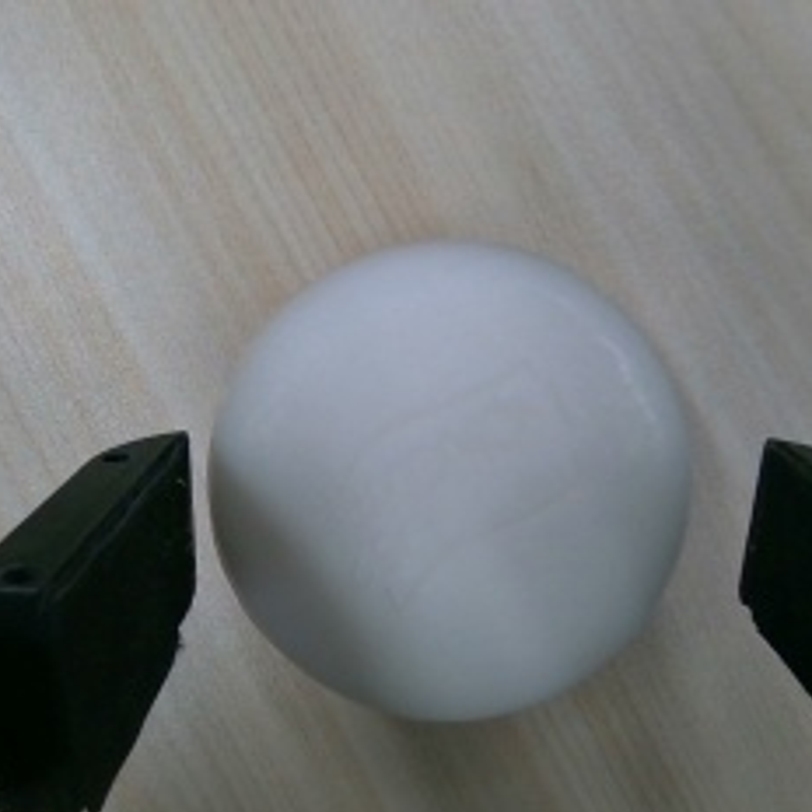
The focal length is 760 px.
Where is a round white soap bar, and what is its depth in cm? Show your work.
Pixel: (449, 446)
Opposite edges: (238, 374), (664, 587)
Apparent size = sqrt((664 - 238)^2 + (587 - 374)^2) = 476 px
Actual size ≈ 6.3 cm
Distance = focal length * actual size / apparent size = 760 * 6.3 / 476 = 10.1 cm
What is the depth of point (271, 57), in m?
0.129
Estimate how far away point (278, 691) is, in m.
0.136
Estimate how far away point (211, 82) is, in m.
0.129
